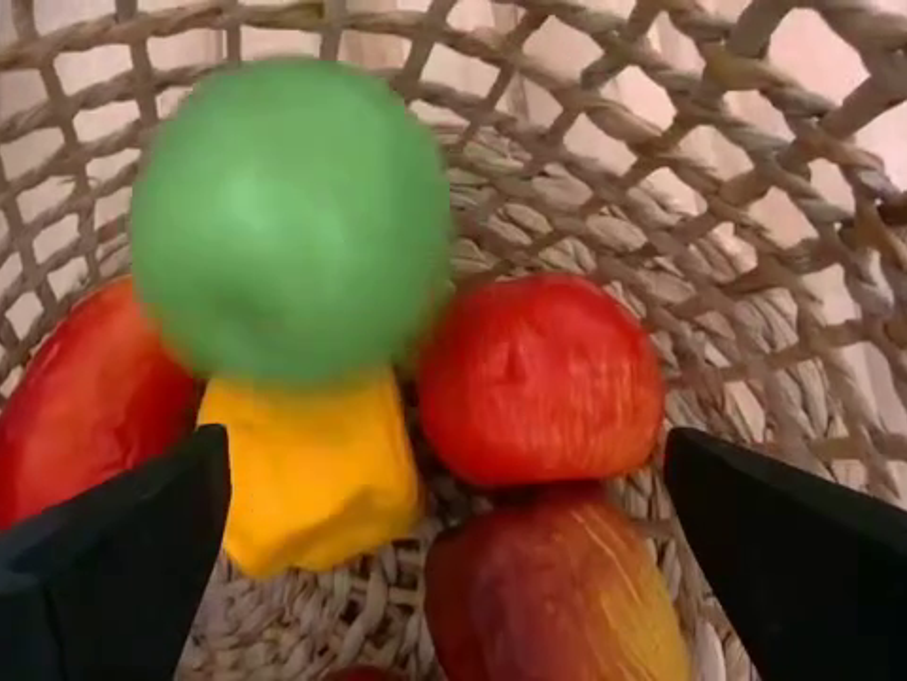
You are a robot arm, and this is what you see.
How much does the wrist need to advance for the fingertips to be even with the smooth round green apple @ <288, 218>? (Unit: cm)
around 2.1 cm
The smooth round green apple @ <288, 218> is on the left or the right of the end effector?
left
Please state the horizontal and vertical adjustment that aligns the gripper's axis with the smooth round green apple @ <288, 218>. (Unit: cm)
3.2 cm to the left, 3.7 cm up
